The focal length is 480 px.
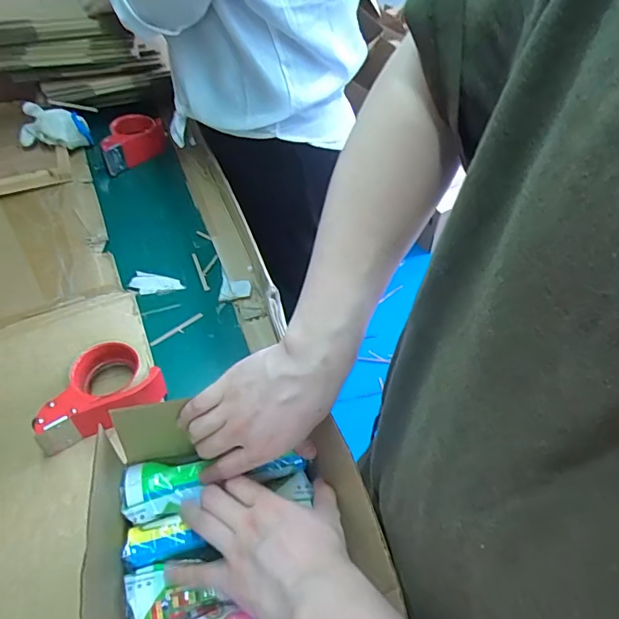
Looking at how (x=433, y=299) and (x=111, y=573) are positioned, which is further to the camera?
(x=111, y=573)

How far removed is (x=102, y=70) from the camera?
93.6 cm

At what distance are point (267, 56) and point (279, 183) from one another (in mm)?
207

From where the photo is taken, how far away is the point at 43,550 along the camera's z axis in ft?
1.620

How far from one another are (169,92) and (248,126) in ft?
1.229

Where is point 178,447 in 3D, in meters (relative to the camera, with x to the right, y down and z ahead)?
(-0.122, 0.128, 0.447)

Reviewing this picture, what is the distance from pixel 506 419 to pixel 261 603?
232 millimetres

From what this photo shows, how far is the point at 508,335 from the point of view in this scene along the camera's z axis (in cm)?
20.2

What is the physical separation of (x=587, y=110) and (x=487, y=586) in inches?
7.83

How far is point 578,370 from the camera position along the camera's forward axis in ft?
0.548

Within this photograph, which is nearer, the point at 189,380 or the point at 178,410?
the point at 178,410

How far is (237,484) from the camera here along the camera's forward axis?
40.0cm

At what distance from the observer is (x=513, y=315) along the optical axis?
0.199 m

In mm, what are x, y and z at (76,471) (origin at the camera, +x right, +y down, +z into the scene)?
(-269, 187, 556)

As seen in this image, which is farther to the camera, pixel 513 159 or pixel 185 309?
pixel 185 309

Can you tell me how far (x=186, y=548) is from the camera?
0.409 metres

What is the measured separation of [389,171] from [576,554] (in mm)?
233

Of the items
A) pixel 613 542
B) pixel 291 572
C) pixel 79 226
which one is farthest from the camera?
pixel 79 226

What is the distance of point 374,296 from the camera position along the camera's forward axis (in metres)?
0.342

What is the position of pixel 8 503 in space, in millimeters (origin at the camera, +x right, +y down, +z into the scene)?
(-333, 215, 533)

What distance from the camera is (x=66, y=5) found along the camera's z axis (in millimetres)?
1029

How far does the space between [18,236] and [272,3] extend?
21.84 inches

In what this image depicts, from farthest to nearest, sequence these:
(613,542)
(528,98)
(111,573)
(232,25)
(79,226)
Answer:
(79,226) → (232,25) → (111,573) → (528,98) → (613,542)
